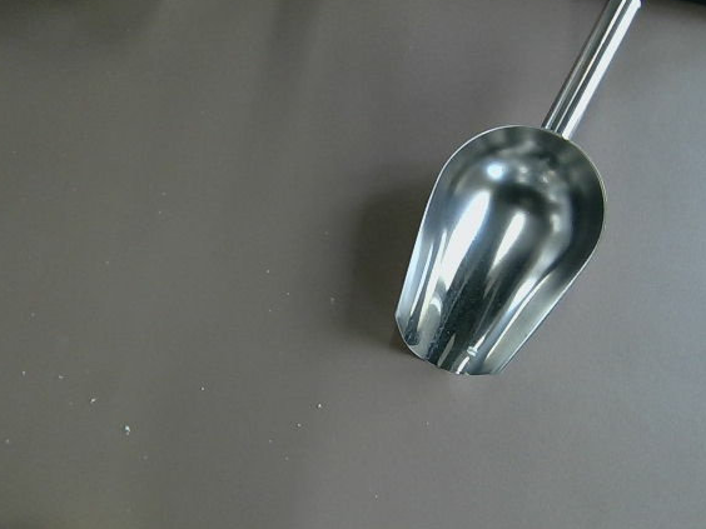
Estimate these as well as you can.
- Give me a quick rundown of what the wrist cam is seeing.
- A shiny, empty scoop lies on a plain grey-brown surface, right of centre, with its handle running up to the top right. The rest of the surface is mostly clear apart from small pale specks, mainly toward the lower left.
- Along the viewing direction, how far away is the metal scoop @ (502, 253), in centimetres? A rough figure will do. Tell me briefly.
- Roughly 34 cm from the viewpoint.
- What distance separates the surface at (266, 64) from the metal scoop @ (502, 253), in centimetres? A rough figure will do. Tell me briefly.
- Estimated: 20 cm.
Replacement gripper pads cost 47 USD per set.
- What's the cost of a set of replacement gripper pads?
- A set of replacement gripper pads costs 47 USD.
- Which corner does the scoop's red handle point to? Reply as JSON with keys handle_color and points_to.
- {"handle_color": "silver, not red", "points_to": "top right"}
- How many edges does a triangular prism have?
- Nine edges
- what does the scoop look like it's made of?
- Shiny metal, likely stainless steel
